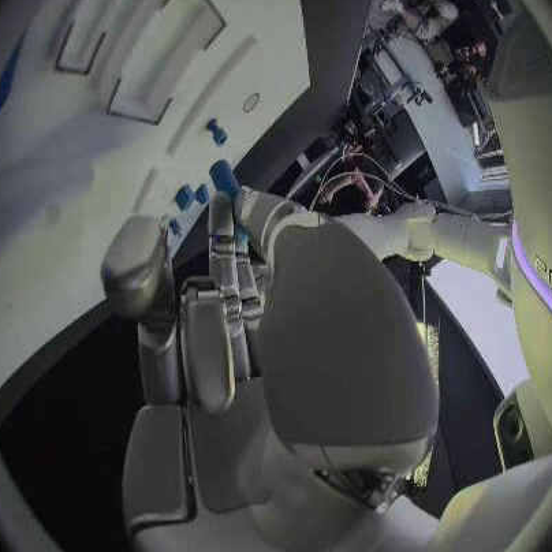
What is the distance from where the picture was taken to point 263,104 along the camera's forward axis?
0.19 meters

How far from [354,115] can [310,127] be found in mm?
176

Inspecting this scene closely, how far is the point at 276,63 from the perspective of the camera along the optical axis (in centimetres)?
14.2

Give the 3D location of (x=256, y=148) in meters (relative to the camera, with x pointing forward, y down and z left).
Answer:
(0.298, -0.184, 0.037)

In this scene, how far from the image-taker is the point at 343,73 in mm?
247

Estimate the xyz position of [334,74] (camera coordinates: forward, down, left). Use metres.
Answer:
(0.234, -0.282, -0.100)

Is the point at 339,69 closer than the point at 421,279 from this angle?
Yes

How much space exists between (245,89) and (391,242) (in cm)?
36.7

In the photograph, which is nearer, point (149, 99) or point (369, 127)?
point (149, 99)

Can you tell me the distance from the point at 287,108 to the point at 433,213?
0.38 m

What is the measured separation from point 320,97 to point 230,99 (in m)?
0.24

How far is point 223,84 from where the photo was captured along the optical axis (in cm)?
12.0

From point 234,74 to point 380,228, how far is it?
0.35 meters

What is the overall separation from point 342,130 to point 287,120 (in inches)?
13.85

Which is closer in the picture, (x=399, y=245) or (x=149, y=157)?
(x=149, y=157)

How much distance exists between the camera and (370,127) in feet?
1.49

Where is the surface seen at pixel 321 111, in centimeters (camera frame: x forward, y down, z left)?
(35.5, -31.0, -10.7)

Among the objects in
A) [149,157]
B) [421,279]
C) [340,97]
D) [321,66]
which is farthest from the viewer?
[421,279]

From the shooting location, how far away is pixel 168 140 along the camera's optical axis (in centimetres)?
12.9

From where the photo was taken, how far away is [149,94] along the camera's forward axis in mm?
71

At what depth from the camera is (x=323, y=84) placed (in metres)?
0.24

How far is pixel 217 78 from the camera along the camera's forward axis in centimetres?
11.1

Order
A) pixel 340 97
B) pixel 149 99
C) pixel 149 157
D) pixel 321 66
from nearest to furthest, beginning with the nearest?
pixel 149 99 → pixel 149 157 → pixel 321 66 → pixel 340 97
